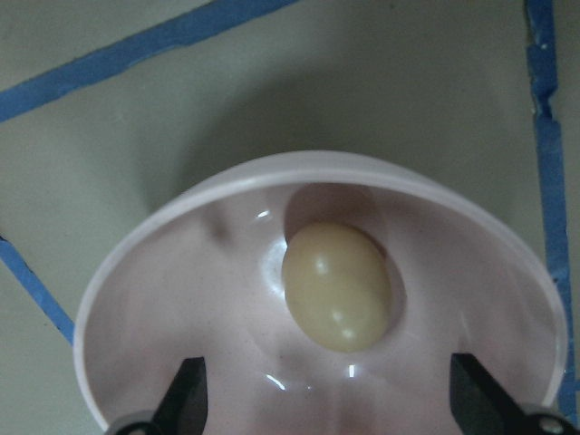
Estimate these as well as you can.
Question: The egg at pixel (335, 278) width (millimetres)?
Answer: 42 mm

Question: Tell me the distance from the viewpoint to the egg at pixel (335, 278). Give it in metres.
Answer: 0.159 m

